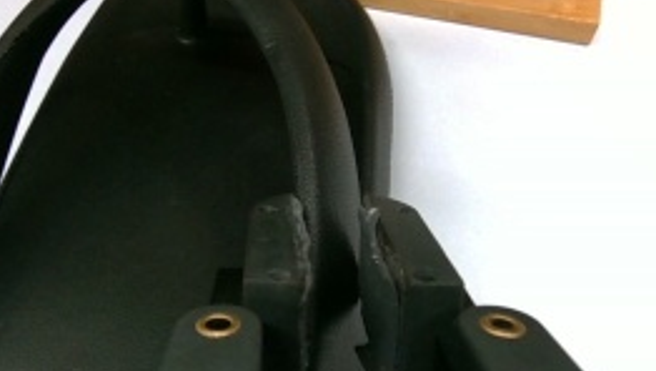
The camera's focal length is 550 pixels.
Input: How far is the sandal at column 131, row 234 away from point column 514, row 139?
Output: 13cm
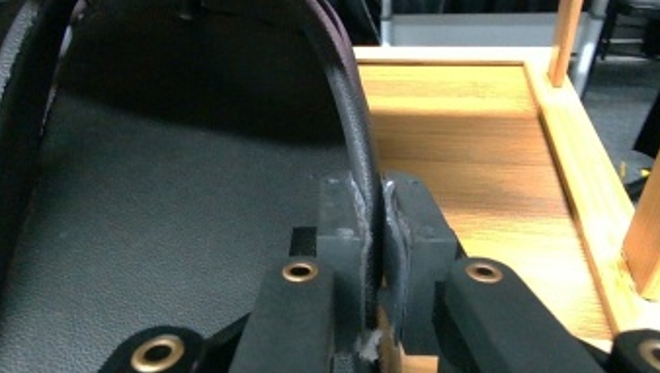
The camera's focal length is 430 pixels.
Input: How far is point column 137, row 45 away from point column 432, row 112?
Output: 15cm
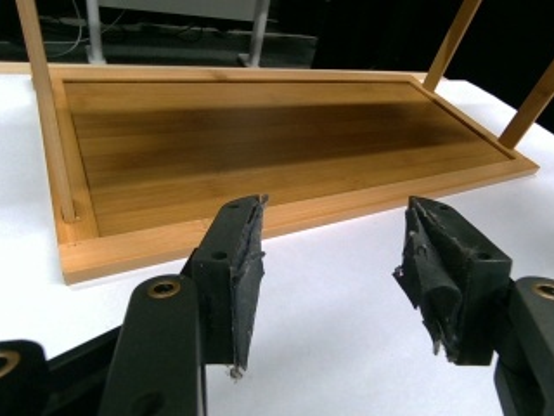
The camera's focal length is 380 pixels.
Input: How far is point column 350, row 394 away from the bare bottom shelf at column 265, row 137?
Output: 22cm
